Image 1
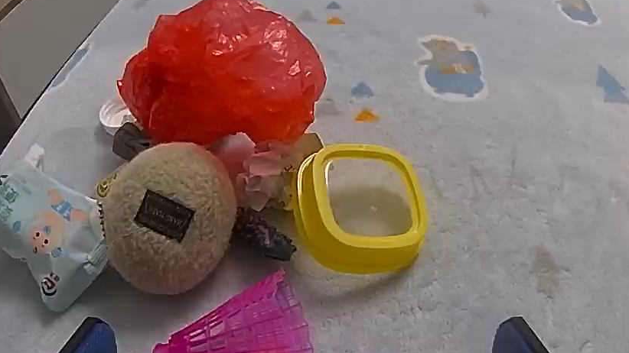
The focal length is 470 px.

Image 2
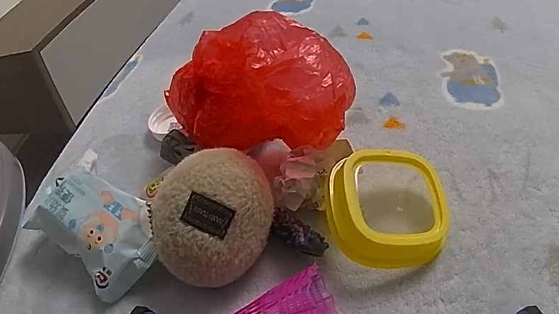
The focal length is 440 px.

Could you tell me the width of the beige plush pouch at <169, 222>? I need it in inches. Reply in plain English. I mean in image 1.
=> The beige plush pouch at <169, 222> measures 2.5 inches across.
